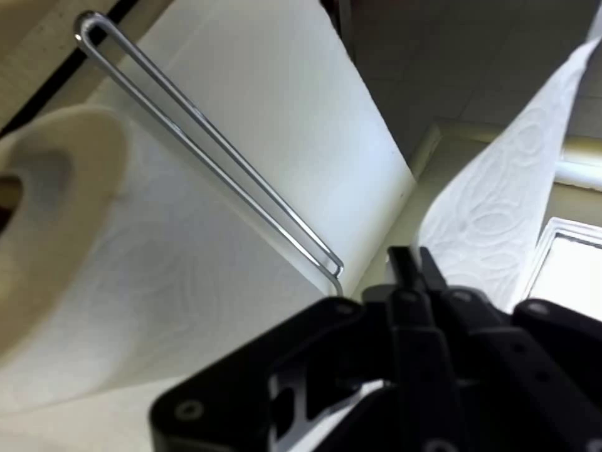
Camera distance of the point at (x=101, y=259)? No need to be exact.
Roughly 0.13 metres
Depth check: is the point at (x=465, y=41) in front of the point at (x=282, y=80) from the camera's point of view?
No
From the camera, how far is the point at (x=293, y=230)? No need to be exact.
Roughly 0.38 metres
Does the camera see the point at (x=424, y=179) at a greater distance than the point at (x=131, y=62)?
Yes
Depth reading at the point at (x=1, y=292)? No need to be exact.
Roughly 0.14 metres
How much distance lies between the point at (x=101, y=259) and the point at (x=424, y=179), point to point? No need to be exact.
Roughly 0.44 metres
